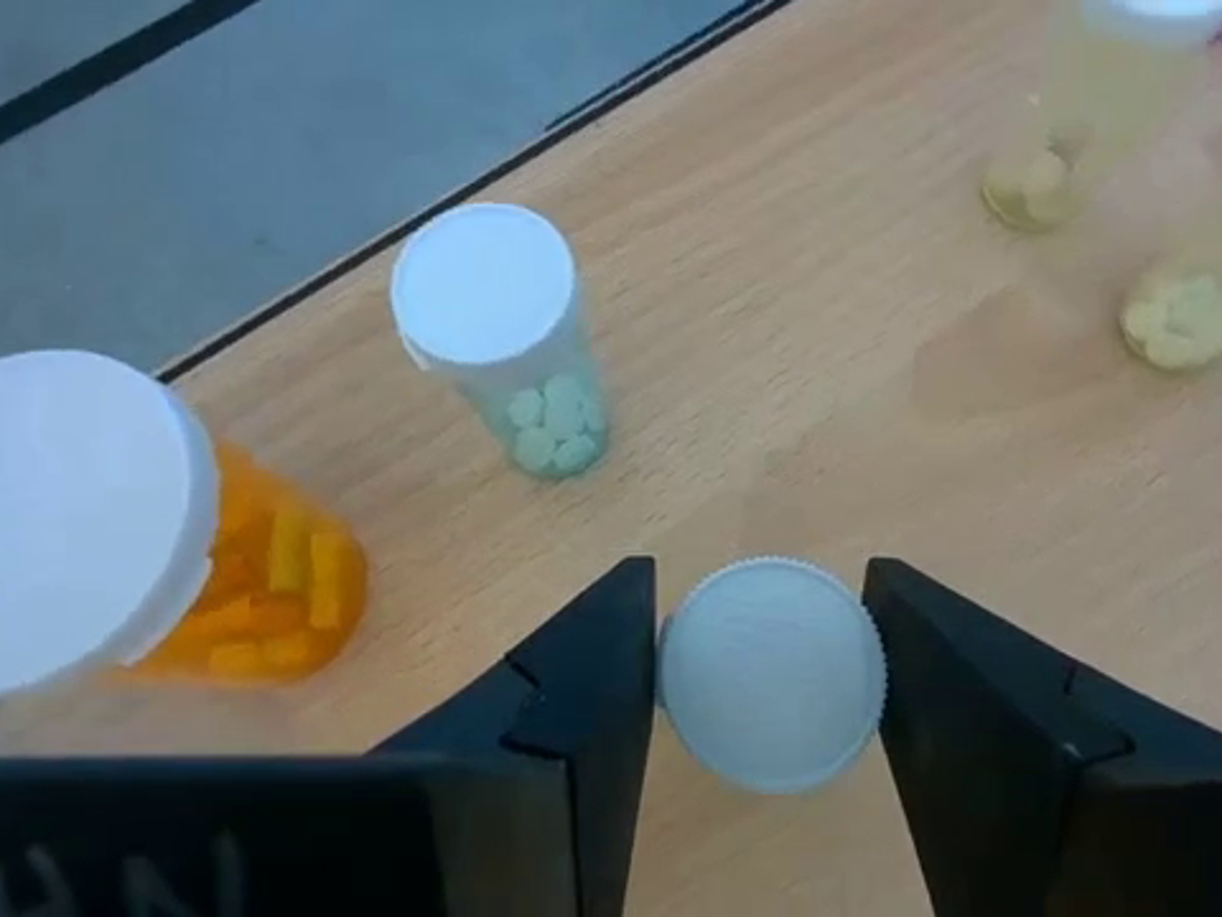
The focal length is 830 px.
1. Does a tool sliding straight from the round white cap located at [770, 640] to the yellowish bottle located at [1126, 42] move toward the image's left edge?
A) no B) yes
A) no
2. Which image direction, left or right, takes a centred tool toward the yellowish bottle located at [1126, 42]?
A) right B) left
A) right
